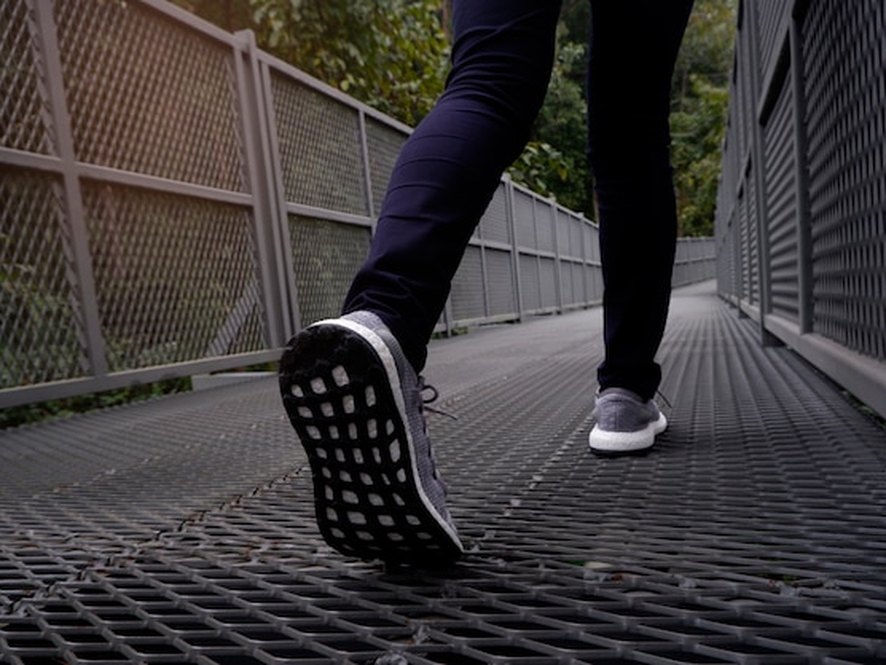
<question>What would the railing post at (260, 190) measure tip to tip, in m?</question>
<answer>Approx. 0.981 m.</answer>
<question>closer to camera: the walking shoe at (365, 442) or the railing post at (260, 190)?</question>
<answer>The walking shoe.</answer>
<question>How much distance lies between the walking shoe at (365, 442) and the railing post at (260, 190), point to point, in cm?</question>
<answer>Approx. 224.4 cm.</answer>
